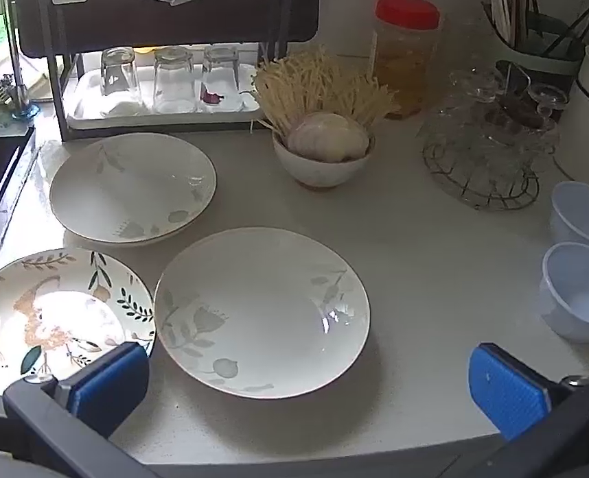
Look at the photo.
The point at (524,219): how much farther than the point at (263,435), in millimetres? Return JSON. Answer: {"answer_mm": 227}
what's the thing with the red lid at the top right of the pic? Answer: It's a clear jar with something amber-brown inside.
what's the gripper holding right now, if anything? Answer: The gripper isn't holding anything.
Does the gap between the lens and the point at (411,14) exceed 1000 mm? Return JSON. Answer: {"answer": false}
Is the point at (331,328) nearer the camera than the point at (468,269), or is it the reverse? Return JSON. Answer: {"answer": "point at (331,328)"}
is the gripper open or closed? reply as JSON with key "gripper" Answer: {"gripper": "open"}
